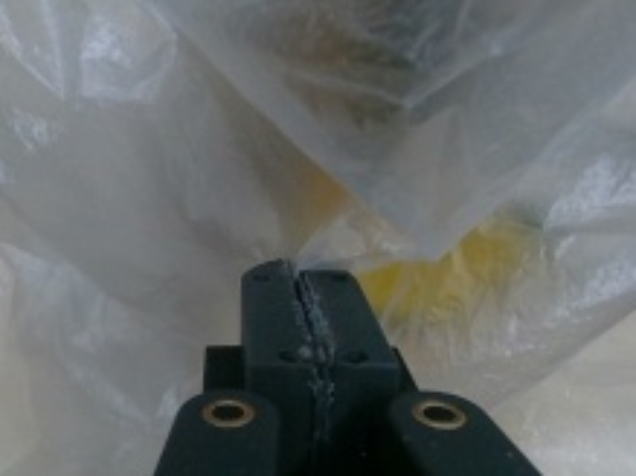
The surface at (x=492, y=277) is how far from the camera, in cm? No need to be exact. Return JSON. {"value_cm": 17}
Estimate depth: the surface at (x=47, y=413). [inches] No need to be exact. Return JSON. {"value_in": 6}
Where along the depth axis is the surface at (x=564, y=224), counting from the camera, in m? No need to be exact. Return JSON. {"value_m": 0.18}
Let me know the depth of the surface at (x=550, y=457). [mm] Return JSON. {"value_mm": 170}
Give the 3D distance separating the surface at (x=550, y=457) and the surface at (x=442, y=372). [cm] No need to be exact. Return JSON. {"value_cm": 4}
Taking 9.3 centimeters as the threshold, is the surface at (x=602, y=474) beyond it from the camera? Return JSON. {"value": true}
